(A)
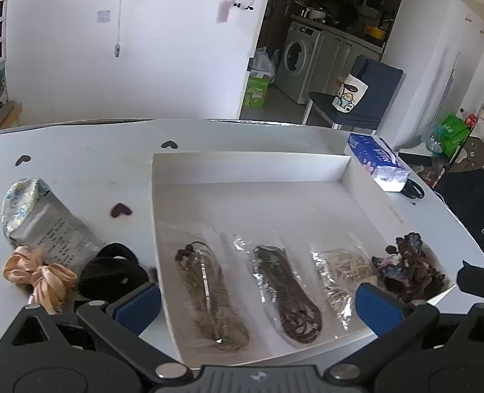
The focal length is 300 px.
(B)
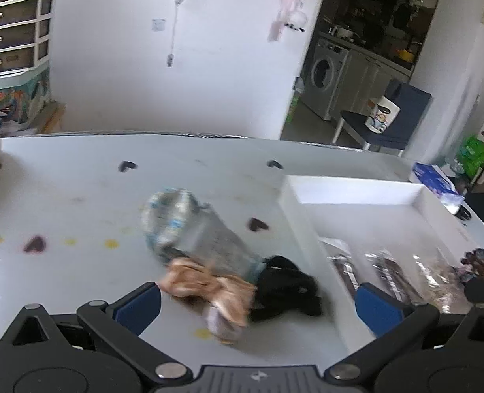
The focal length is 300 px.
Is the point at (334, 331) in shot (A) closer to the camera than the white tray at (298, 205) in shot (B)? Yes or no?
yes

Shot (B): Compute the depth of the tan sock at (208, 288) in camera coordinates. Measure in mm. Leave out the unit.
274

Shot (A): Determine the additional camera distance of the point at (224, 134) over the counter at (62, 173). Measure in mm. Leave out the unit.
166

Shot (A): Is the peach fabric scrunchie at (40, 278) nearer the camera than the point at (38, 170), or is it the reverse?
peach fabric scrunchie at (40, 278)

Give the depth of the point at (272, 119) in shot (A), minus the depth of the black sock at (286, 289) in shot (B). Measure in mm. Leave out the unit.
2250

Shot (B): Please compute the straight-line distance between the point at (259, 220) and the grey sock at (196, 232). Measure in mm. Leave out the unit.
128

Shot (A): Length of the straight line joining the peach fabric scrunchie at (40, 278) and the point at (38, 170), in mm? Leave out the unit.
234

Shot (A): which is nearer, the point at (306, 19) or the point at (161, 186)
point at (161, 186)

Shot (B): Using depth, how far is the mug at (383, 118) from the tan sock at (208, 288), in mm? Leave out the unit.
1762

